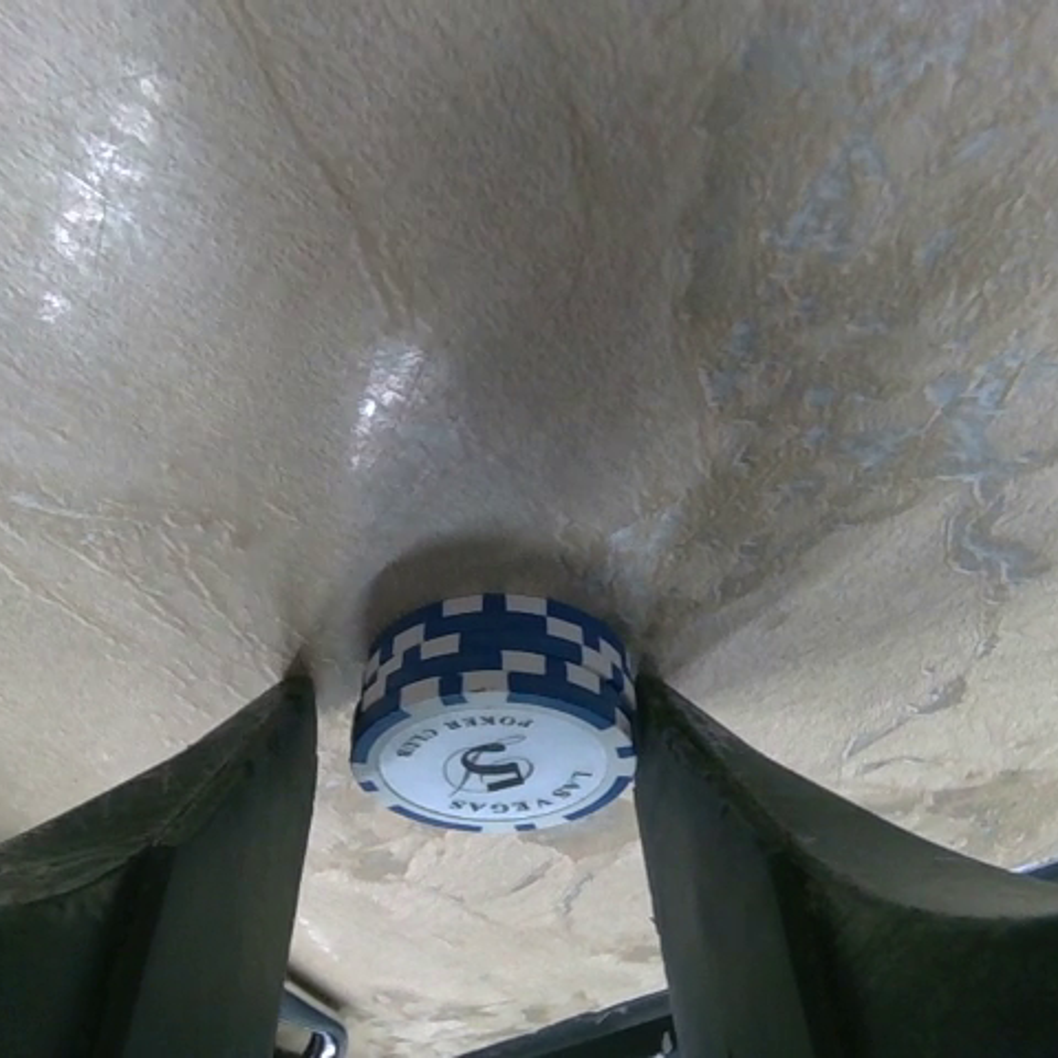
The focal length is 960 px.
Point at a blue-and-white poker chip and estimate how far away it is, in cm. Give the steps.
Position in the image: (490, 737)
Edge pixels: (358, 713), (631, 713)
Size in pixels = 631 - 358 = 273 px
Real size ≈ 3.7 cm
Distance from the camera = focal length · real size / size in pixels = 960 · 3.7 / 273 = 13.0 cm
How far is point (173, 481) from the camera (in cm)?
11.6
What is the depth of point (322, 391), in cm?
10.5
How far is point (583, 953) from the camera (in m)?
0.236
